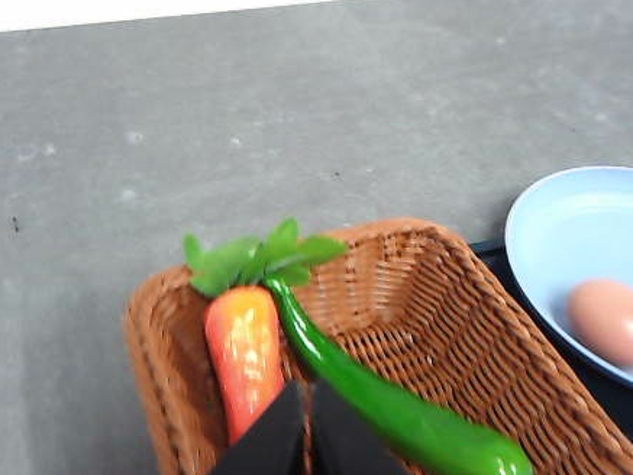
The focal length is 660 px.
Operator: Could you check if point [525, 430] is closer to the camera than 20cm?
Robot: No
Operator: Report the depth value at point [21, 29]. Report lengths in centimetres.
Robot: It's about 66.0cm away.
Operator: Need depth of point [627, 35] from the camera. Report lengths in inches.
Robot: It's about 29.6in away.
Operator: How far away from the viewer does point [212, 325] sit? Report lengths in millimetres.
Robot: 329mm from the camera.
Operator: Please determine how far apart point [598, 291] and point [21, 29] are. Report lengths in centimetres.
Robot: 58.4cm or so.
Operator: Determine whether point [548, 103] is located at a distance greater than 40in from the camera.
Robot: No
